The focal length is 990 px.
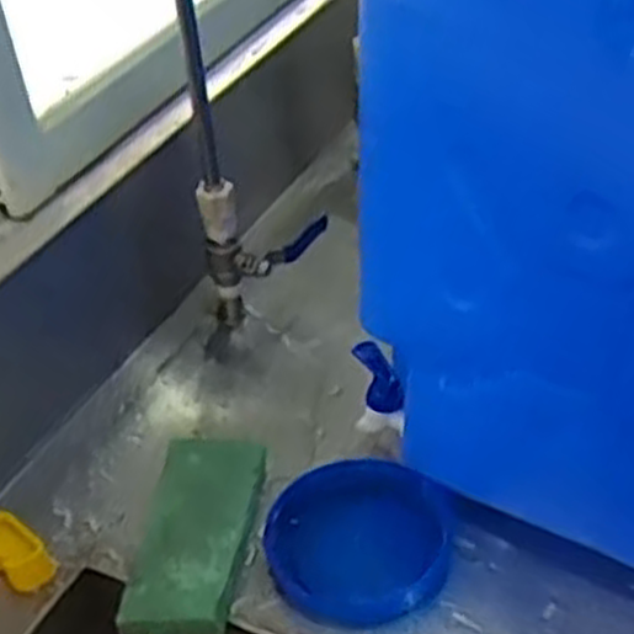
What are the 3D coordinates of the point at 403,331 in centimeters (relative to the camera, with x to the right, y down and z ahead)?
(5.5, 1.0, 63.0)

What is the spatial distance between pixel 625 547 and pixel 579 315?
178mm

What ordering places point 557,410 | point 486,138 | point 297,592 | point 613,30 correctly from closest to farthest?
point 613,30, point 486,138, point 557,410, point 297,592

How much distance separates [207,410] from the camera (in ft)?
2.68

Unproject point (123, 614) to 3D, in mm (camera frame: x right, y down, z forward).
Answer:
(-118, 185, 623)

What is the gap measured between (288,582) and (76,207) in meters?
0.31

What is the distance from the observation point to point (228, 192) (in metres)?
0.78

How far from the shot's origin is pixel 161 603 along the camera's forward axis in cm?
62.3

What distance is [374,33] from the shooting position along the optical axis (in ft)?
1.74

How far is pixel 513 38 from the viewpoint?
478 mm

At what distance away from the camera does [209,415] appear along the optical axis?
0.81 metres

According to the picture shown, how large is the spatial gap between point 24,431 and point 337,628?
26.1cm

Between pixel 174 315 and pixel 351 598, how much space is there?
0.978 feet

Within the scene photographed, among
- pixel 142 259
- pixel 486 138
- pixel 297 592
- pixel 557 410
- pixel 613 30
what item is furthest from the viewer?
pixel 142 259

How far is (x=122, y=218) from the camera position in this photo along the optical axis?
0.78 m

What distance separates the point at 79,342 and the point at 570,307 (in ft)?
1.30

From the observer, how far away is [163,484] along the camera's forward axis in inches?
27.75

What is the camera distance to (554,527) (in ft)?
2.07

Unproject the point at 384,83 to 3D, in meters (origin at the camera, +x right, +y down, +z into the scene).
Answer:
(0.037, -0.124, 0.539)

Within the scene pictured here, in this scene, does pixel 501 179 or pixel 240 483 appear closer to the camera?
pixel 501 179

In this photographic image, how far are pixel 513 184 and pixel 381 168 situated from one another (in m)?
0.09

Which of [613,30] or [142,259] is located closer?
[613,30]

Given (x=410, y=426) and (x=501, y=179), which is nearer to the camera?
(x=501, y=179)
